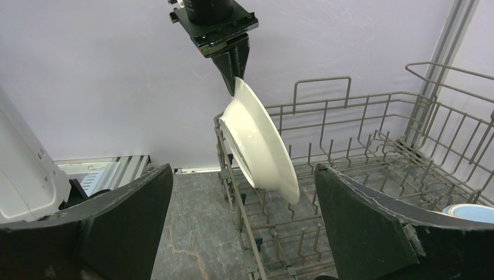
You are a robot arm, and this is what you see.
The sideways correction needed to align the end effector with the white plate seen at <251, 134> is 1 cm right.
